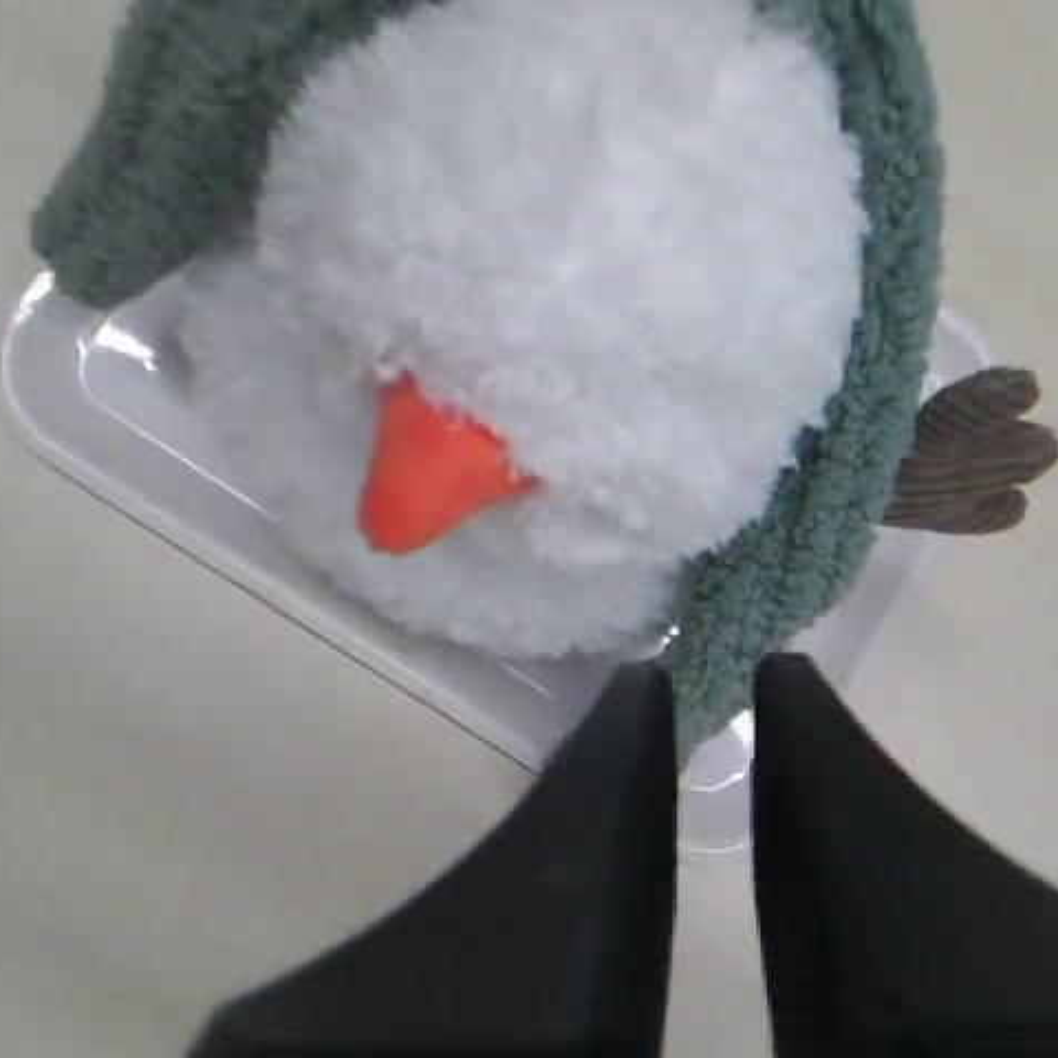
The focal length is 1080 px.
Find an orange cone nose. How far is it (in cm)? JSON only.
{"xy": [439, 468], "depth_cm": 17.5}
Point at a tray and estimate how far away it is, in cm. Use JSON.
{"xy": [91, 380], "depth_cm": 31.5}
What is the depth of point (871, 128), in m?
0.190
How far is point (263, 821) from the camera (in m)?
0.311
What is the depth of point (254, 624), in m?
0.319
